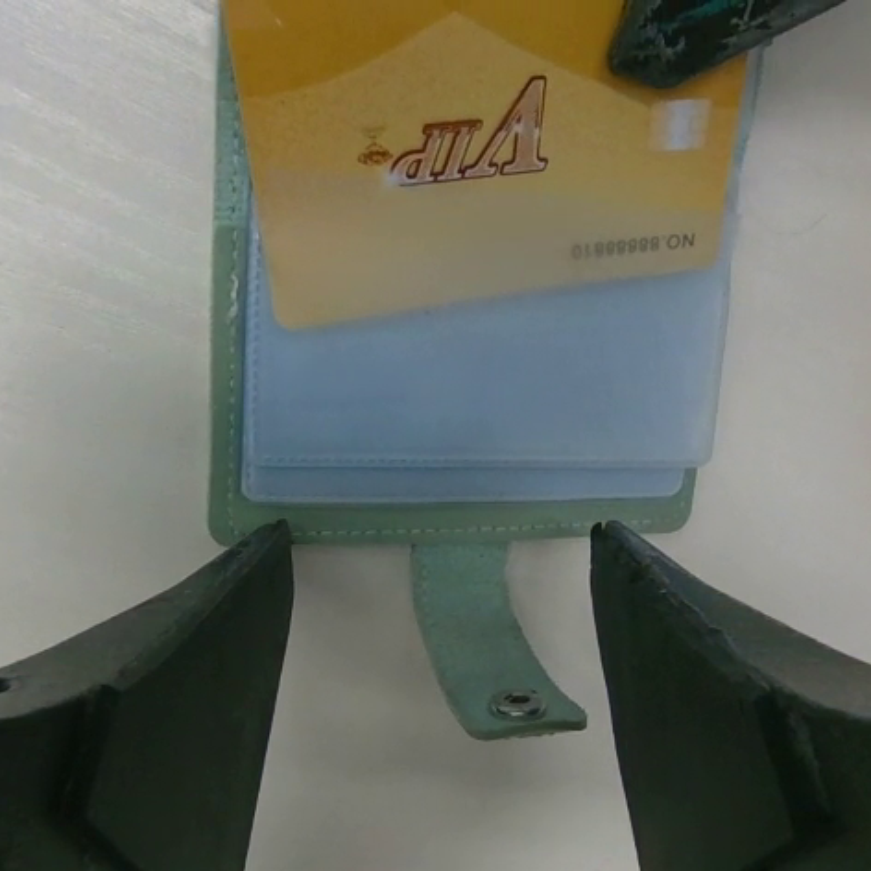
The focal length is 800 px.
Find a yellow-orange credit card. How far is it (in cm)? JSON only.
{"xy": [475, 170], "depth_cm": 13.6}
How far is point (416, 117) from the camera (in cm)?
13.1
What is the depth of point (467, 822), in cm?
18.6
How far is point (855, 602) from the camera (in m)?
0.212
